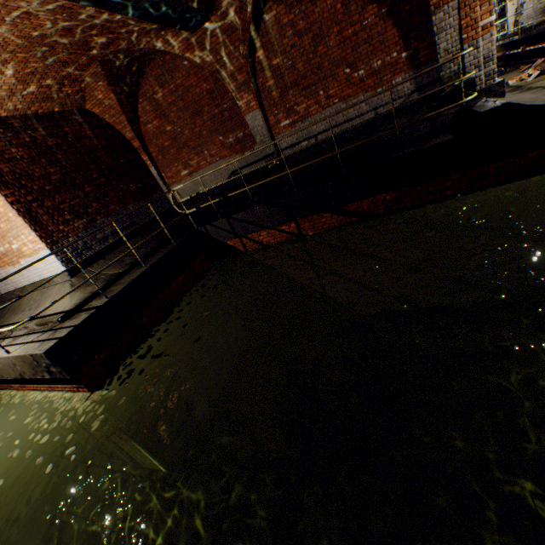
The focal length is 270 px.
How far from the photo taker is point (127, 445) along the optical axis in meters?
6.54

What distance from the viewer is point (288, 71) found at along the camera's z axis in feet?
24.7

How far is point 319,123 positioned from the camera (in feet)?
26.2

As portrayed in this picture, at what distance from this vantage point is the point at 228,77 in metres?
7.71

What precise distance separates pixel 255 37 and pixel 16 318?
32.8 ft

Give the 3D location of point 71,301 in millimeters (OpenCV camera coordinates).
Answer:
(-4674, 685, 6352)

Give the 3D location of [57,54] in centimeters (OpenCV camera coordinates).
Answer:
(-469, -476, 594)

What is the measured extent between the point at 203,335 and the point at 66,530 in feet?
20.2

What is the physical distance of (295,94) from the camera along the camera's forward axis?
7.78 metres

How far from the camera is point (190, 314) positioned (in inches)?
306

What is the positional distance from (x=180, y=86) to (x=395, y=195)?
24.3 feet

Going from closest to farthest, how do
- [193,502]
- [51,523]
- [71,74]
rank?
[193,502] → [71,74] → [51,523]

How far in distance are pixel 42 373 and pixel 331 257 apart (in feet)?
23.1

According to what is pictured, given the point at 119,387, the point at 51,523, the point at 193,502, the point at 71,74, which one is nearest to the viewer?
the point at 119,387

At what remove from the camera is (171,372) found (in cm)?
686

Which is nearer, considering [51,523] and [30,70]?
[30,70]

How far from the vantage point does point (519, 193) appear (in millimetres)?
5609

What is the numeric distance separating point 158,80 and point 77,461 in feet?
40.1

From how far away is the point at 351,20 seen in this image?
658 centimetres

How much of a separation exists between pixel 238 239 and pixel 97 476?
7937 millimetres

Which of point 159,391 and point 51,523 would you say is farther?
point 51,523

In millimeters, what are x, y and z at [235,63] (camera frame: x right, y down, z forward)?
(-1009, -5697, 7426)

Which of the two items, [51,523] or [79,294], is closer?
[79,294]
